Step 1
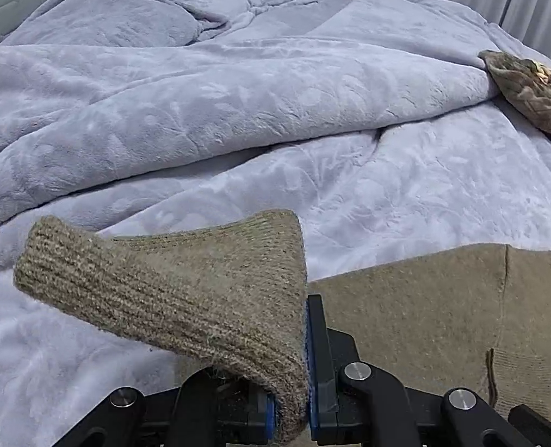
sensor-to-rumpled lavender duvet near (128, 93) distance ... 29.9 cm
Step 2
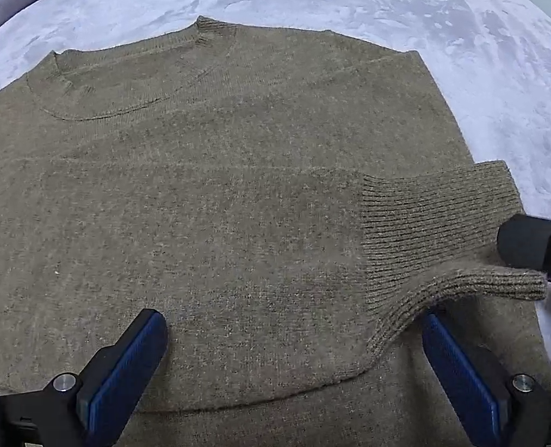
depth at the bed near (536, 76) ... 26.4 cm
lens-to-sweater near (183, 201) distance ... 16.6 cm
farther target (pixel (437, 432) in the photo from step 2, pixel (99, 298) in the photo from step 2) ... pixel (99, 298) in the photo from step 2
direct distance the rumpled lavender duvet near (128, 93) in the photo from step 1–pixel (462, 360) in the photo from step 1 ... 38.3 cm
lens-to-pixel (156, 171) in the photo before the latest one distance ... 29.9 cm
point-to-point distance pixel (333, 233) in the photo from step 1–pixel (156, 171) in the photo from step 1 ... 17.3 cm
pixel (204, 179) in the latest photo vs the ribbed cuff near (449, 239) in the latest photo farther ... pixel (204, 179) in the latest photo
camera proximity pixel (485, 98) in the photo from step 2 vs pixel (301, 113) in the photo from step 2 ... pixel (301, 113) in the photo from step 2
